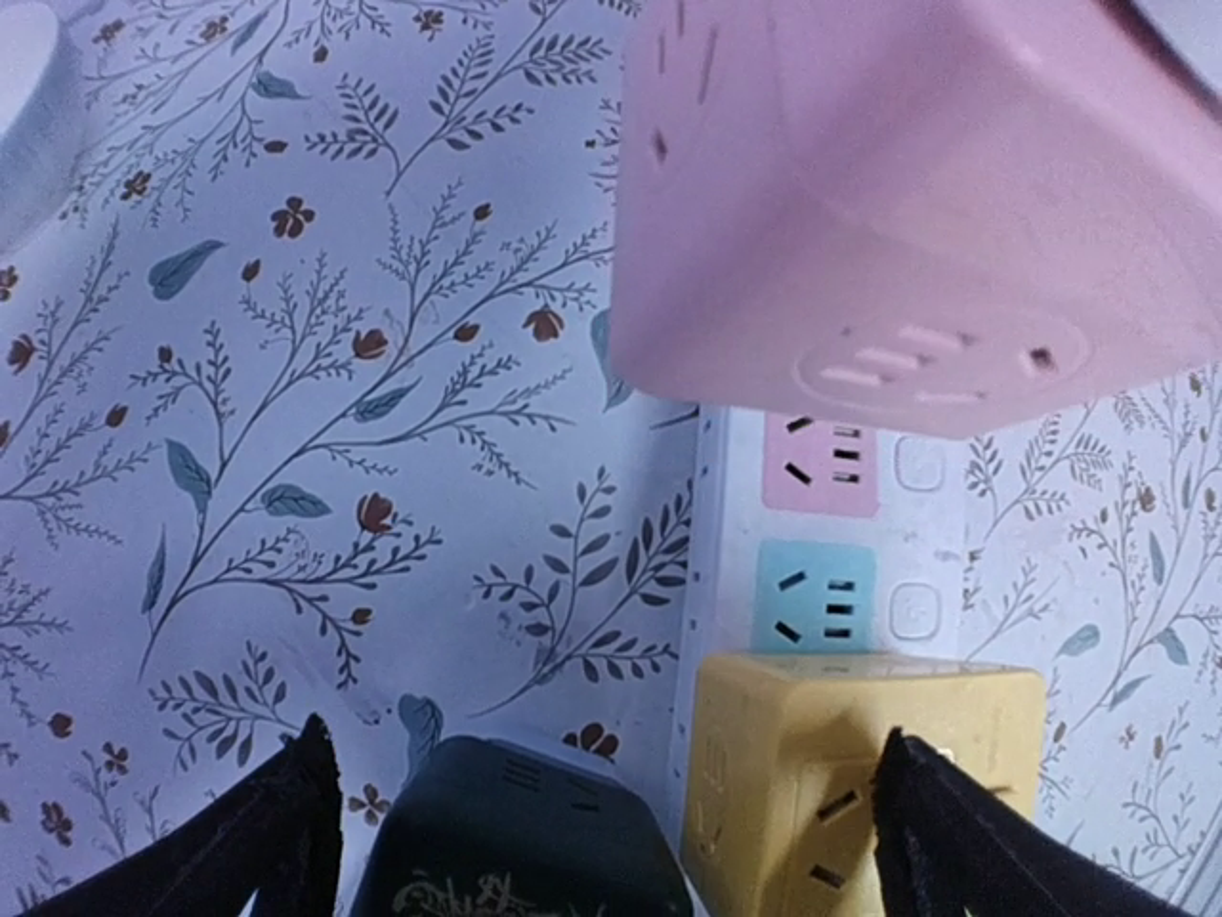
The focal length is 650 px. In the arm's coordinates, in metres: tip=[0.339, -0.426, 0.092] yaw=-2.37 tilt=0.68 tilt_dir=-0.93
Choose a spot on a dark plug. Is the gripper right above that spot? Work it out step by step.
Dark plug: pixel (516, 851)
Spot straight below the gripper: (578, 700)
Error right in the picture ≈ -0.015 m
Error up in the picture ≈ -0.012 m
Picture right, in the arm's axes = (cos(yaw), sin(yaw)) = (cos(-2.37), sin(-2.37)) = (-0.717, -0.697)
Picture up, in the arm's axes = (-sin(yaw), cos(yaw)) = (0.697, -0.717)
Move = error right · picture right + error up · picture up = -0.015 · (-0.717, -0.697) + (-0.012) · (0.697, -0.717) = (0.002, 0.019) m
Goal = tip + move = (0.339, -0.426) + (0.002, 0.019) = (0.341, -0.407) m
Length of the move = √(0.002² + 0.019²) = 0.019 m
Lined up (within 0.02 m)? 0.019 < 0.02, so yes
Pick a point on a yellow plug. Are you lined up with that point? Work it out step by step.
Yellow plug: pixel (860, 765)
Spot straight below the gripper: (578, 700)
Error right in the picture ≈ 0.042 m
Error up in the picture ≈ 0.000 m
Picture right, in the arm's axes = (cos(yaw), sin(yaw)) = (cos(-2.37), sin(-2.37)) = (-0.717, -0.697)
Picture up, in the arm's axes = (-sin(yaw), cos(yaw)) = (0.697, -0.717)
Move = error right · picture right + error up · picture up = 0.042 · (-0.717, -0.697) + 0.000 · (0.697, -0.717) = (-0.030, -0.029) m
Goal = tip + move = (0.339, -0.426) + (-0.030, -0.029) = (0.309, -0.455) m
Length of the move = √((-0.030)² + (-0.029)²) = 0.042 m
Lined up (within 0.02 m)? 0.042 ≥ 0.02, so no
